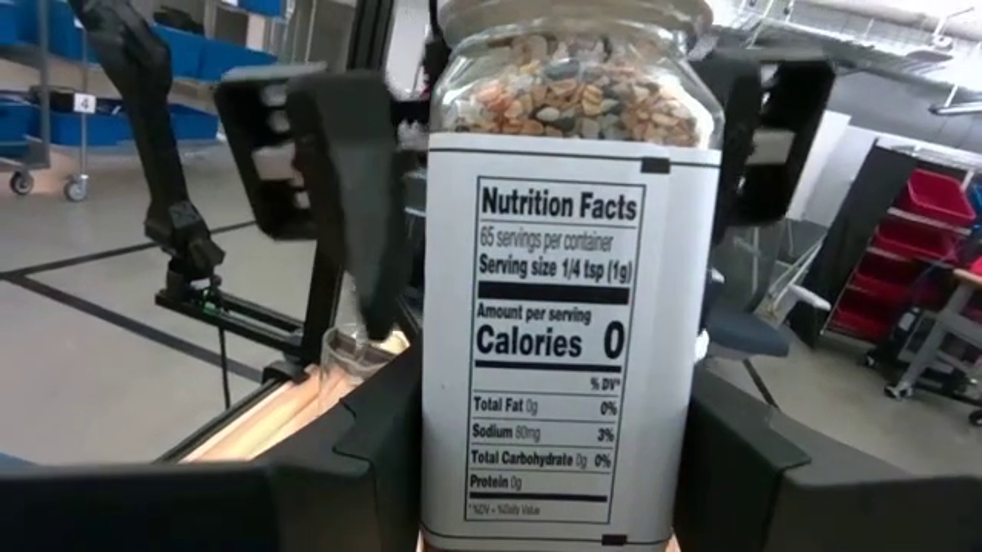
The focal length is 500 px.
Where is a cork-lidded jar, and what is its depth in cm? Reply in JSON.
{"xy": [571, 69], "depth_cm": 7.4}
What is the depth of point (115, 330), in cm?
199.4
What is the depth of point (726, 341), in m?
2.495
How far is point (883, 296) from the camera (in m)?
3.995
